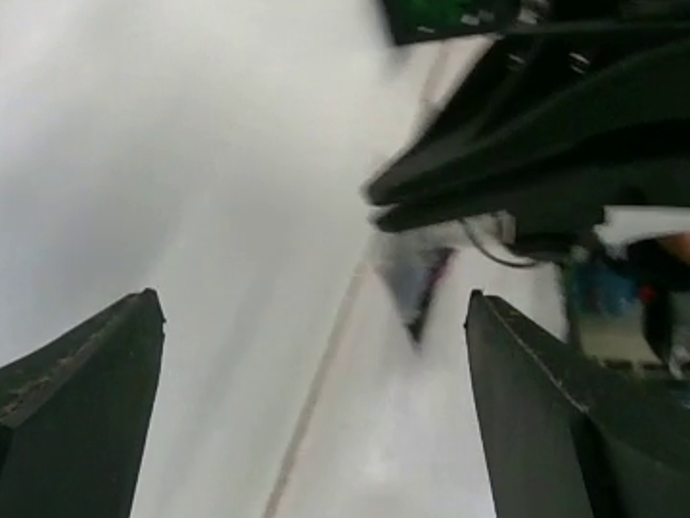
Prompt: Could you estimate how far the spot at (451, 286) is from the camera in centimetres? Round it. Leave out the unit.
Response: 75

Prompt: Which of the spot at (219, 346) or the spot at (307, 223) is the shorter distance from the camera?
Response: spot at (219, 346)

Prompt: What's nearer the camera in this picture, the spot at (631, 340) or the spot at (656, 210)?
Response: spot at (656, 210)

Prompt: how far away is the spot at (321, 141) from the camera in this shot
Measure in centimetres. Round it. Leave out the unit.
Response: 53

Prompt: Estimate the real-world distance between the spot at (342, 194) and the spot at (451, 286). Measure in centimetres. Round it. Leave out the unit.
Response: 23

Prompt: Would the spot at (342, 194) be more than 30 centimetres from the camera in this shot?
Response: Yep

